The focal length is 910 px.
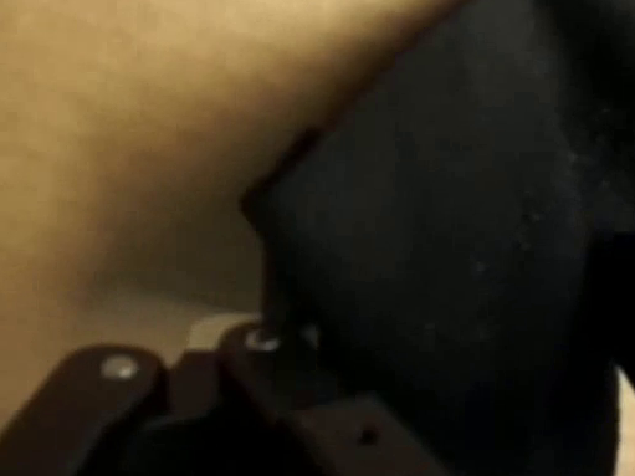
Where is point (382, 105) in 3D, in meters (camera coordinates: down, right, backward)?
(-0.022, 0.011, -0.149)

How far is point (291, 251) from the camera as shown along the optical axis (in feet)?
0.48

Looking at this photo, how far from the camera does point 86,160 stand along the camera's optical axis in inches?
6.56

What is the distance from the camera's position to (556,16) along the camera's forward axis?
15.1cm

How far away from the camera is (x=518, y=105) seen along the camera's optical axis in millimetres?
152

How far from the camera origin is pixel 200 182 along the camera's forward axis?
17.0 centimetres

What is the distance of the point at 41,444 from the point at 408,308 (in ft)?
0.23

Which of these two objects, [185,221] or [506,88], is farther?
[185,221]

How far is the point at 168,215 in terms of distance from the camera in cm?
17.2

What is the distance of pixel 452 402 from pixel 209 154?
0.204 ft

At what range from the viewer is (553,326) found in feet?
0.52

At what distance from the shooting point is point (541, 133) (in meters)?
0.15

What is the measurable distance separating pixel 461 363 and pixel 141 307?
2.48 inches

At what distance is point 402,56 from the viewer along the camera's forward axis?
14.9cm

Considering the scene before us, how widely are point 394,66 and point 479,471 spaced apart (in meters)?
0.07

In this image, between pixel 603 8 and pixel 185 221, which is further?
pixel 185 221

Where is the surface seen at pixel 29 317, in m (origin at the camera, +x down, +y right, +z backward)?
(0.015, -0.056, -0.176)

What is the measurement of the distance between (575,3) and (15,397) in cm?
12.9

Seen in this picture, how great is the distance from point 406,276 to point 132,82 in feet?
0.20

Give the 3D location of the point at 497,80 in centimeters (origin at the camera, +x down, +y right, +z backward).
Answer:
(-2.6, 3.0, -15.0)

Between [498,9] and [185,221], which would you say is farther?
[185,221]
